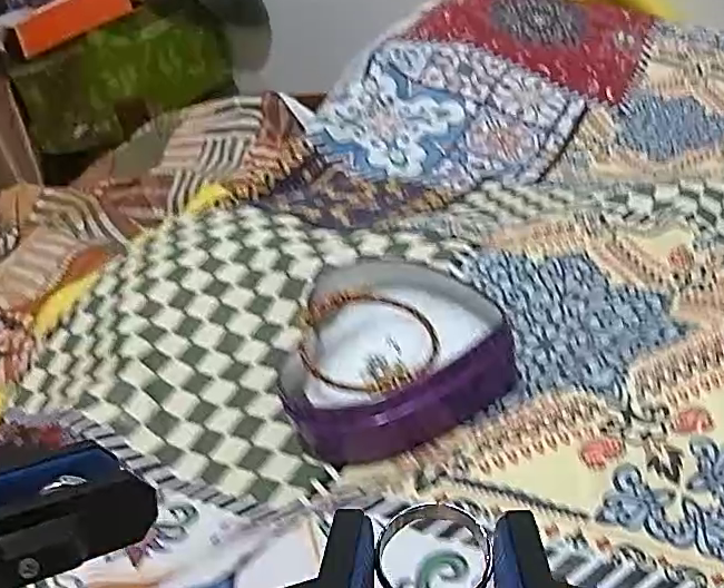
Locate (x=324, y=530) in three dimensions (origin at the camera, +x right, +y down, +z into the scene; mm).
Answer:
(-13, 79, 222)

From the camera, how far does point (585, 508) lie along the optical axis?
211mm

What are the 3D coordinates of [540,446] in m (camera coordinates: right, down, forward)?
(0.063, 0.053, 0.232)

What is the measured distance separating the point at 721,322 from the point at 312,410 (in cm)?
17.6

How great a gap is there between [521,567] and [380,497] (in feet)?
0.465

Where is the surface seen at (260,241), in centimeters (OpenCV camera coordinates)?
(-6.2, -3.2, 41.3)

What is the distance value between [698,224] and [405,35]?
16.74 inches

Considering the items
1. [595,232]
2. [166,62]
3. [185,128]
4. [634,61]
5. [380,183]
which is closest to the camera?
[595,232]

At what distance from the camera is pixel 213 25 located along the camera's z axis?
1.733 metres

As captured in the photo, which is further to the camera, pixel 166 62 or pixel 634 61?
pixel 166 62

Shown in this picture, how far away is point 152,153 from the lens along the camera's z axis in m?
1.179

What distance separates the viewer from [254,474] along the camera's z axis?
290 millimetres

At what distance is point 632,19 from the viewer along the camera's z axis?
27.23 inches

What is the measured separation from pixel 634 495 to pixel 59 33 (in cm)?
159.3

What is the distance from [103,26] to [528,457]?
1.561 meters

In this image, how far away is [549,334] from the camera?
1.038 feet

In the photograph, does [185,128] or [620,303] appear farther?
[185,128]

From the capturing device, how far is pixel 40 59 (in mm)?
1503

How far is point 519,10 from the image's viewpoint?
723 millimetres

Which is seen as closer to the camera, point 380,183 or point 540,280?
point 540,280

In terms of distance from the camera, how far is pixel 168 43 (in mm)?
1622

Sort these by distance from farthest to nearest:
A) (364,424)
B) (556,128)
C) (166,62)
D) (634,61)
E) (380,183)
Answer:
(166,62)
(634,61)
(556,128)
(380,183)
(364,424)

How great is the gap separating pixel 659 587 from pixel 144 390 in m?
0.258
